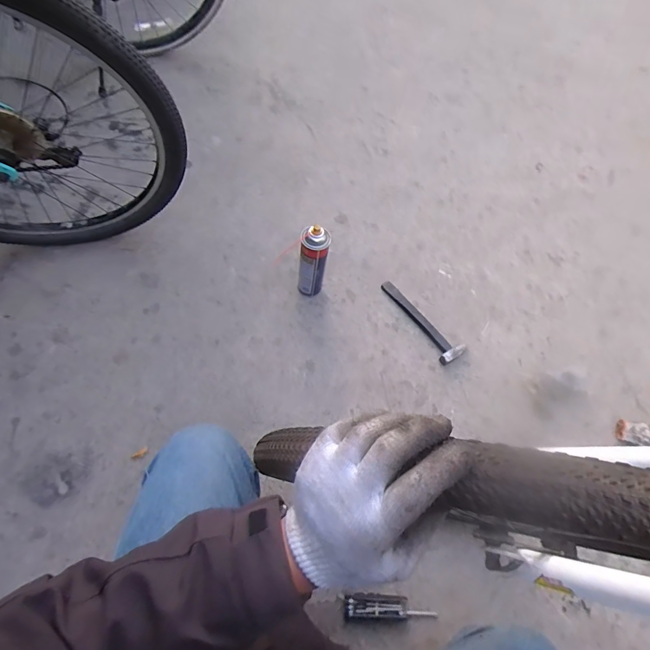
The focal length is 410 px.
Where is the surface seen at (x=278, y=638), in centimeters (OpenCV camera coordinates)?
(-5.2, 34.7, 45.2)

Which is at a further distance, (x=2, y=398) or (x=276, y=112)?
(x=276, y=112)

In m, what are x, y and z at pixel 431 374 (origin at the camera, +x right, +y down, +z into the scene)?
(0.264, 0.123, 1.013)

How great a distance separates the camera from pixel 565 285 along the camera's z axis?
1.19 m

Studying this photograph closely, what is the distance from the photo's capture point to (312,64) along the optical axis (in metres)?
1.55

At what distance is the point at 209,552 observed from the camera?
341 mm

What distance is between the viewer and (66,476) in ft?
2.63

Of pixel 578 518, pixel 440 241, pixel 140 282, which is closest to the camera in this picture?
pixel 578 518

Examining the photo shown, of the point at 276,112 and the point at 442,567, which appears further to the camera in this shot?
the point at 276,112

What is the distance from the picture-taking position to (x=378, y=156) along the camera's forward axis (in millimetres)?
1341

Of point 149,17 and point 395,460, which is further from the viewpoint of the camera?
point 149,17

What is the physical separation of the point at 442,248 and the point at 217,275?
652mm

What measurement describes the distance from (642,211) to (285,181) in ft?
3.91

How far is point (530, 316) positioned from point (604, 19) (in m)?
1.76

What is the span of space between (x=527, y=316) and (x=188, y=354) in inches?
36.00

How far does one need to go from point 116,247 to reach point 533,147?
143.1 cm

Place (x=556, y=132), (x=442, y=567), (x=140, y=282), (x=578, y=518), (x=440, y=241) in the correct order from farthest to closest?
(x=556, y=132) > (x=440, y=241) > (x=140, y=282) > (x=442, y=567) > (x=578, y=518)

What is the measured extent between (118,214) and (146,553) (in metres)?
0.90

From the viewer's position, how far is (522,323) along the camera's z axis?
1133 millimetres

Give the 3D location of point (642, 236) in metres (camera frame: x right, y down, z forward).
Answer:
(1.035, -0.289, 1.329)

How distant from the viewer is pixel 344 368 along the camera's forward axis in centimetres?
100.9

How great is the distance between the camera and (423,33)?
1.74 metres

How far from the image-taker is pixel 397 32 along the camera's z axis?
1723 millimetres
